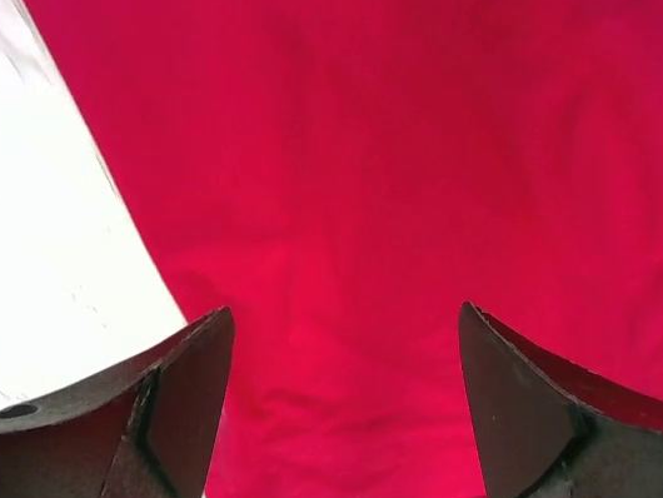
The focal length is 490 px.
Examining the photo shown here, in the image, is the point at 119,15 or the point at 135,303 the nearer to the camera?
the point at 119,15

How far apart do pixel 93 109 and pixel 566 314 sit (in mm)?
310

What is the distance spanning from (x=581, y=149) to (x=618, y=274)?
0.09 metres

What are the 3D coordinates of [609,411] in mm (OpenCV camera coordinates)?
(41, 24, 70)

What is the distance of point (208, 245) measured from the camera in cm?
29.2

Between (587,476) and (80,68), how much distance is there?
292mm

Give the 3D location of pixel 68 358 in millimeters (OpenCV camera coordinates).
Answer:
(-169, 70, 317)

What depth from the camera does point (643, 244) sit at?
0.30 metres

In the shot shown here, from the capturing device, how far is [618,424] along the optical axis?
0.06 meters

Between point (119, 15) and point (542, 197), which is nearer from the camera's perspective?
point (119, 15)

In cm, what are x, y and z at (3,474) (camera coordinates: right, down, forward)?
(-3.5, 2.4, 5.2)

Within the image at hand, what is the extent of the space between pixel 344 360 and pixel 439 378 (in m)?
0.07

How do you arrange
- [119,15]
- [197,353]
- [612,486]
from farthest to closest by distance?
1. [119,15]
2. [197,353]
3. [612,486]

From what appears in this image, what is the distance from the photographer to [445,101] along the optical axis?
0.27 meters

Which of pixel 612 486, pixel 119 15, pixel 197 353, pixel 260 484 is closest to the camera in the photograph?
pixel 612 486

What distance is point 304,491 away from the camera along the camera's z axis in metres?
0.35

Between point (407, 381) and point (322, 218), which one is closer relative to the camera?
point (322, 218)

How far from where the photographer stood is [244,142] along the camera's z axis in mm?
276

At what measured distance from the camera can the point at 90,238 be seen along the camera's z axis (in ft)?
0.96

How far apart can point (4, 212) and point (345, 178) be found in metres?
0.20

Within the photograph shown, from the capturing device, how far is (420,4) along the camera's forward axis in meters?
0.26

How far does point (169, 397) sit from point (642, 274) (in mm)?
312

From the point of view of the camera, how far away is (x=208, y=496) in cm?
34.9
